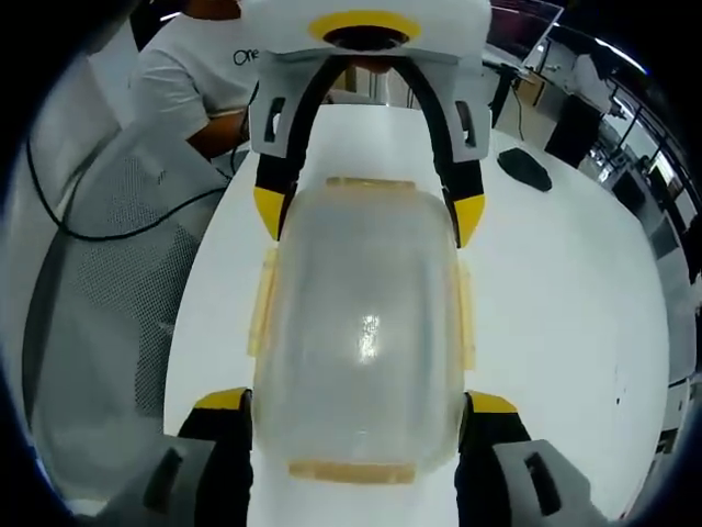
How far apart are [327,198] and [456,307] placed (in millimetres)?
125

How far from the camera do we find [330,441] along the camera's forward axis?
11.5 cm

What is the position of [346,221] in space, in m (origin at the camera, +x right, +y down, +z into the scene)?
(-0.004, -0.043, 0.168)

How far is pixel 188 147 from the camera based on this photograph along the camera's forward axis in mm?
203

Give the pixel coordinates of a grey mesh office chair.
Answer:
(100, 286)

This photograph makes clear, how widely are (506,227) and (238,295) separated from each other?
304mm

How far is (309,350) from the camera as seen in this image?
0.465ft

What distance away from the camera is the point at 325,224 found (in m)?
0.167

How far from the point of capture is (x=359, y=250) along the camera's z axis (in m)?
0.164

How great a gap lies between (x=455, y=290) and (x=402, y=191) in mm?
86

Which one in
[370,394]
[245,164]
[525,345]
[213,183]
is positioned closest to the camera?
[370,394]

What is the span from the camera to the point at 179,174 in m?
0.205

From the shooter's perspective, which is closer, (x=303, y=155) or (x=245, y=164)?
(x=303, y=155)

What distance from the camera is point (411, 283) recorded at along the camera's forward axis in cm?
15.7

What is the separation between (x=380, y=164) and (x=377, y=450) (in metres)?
0.294

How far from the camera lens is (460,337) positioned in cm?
14.1

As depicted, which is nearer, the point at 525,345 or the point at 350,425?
the point at 350,425

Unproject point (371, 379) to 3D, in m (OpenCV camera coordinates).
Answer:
(0.012, 0.062, 0.136)
